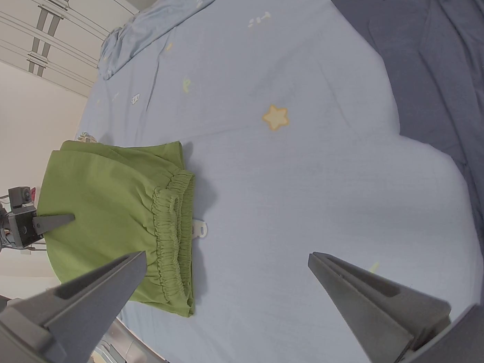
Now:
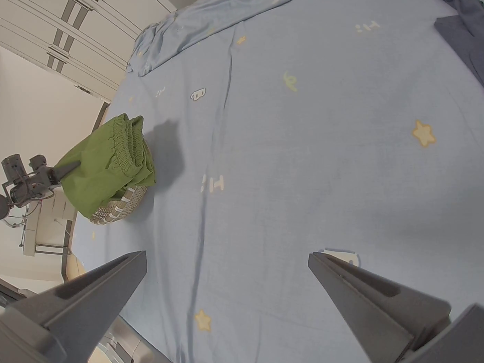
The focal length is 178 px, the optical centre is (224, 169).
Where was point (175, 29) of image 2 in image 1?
[129, 35]
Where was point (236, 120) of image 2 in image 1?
[151, 121]
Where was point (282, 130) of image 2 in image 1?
[172, 127]
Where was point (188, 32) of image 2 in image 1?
[137, 39]
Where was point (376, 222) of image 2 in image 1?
[219, 199]
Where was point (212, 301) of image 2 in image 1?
hidden
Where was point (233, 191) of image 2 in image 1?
hidden
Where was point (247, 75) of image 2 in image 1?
[164, 80]
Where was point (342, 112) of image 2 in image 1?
[211, 107]
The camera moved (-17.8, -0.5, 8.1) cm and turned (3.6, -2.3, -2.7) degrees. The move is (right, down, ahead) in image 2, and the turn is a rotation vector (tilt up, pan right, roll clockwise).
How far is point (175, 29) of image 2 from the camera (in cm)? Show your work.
Same point in image 1: (129, 35)
Lens distortion: too large to triangulate
Estimated depth ≈ 63.7 cm
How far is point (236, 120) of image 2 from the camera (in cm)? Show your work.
Same point in image 1: (151, 121)
Lens distortion: too large to triangulate
Estimated depth ≈ 33.4 cm
